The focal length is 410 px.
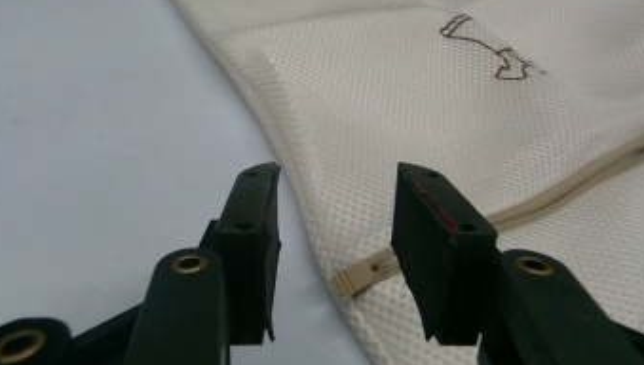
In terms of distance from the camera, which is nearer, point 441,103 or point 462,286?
point 462,286

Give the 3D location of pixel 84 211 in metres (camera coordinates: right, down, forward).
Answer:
(-0.113, 0.014, 0.189)

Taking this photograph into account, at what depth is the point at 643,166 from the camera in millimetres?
252

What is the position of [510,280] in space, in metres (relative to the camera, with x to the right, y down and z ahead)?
(0.030, 0.016, 0.068)

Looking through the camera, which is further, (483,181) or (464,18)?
(464,18)

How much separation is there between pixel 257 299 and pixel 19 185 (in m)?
0.178

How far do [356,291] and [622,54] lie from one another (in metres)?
0.301

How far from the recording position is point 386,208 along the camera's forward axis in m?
0.205

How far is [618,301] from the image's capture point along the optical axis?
0.638 ft

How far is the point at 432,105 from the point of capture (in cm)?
26.2

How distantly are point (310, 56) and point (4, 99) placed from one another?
0.182 m

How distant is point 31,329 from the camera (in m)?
0.057

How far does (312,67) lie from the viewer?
25.8 centimetres

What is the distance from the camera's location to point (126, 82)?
0.799 ft

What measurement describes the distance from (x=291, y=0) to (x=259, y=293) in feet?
0.939

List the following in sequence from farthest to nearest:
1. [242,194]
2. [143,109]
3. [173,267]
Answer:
[143,109], [242,194], [173,267]

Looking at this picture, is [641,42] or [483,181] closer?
[483,181]

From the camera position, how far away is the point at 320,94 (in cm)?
24.6

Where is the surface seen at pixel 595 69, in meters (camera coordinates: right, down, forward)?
(0.198, -0.082, 0.307)

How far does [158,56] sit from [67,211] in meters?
0.122

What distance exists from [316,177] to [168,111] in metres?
0.098

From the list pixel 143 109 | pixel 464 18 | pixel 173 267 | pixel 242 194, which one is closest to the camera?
pixel 173 267

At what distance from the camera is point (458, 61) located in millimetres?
288
